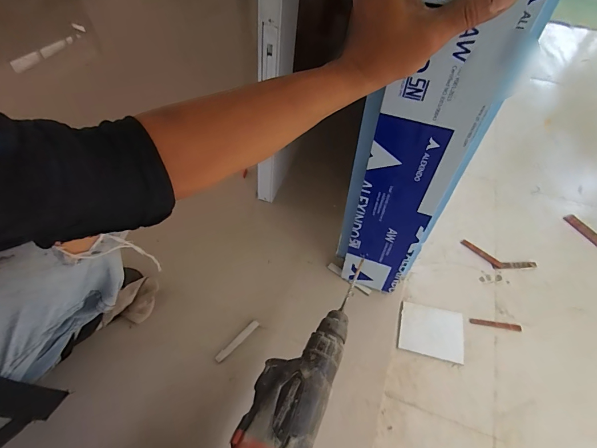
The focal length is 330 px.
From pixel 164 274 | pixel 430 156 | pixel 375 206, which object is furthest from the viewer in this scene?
pixel 164 274

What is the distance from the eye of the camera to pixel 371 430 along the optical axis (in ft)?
1.70

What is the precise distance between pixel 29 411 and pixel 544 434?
708mm

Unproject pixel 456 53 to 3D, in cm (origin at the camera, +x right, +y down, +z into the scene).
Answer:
(14.1, -15.3, 29.9)

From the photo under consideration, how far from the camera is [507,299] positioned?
66.4 centimetres

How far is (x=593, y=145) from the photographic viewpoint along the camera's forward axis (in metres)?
1.65

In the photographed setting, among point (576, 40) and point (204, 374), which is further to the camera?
point (576, 40)

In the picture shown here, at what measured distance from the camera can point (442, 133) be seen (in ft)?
1.19

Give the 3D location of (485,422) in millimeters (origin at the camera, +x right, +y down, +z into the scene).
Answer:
(302, 320, 540)

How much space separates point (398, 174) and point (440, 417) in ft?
1.33

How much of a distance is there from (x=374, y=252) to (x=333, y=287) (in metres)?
0.13

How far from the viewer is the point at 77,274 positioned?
1.030 feet

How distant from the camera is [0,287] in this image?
11.27 inches

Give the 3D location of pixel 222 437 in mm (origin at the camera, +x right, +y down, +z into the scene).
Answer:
(-124, 349, 547)

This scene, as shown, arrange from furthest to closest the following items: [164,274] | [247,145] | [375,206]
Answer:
[164,274], [375,206], [247,145]

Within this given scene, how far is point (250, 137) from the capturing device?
30.0 cm

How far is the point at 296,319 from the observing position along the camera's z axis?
2.082 feet

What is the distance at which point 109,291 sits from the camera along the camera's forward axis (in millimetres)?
356

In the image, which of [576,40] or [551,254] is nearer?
[551,254]

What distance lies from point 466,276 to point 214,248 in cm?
53.4

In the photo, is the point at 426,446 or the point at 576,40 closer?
the point at 426,446

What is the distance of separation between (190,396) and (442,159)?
559 mm

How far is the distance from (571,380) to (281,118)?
2.188ft
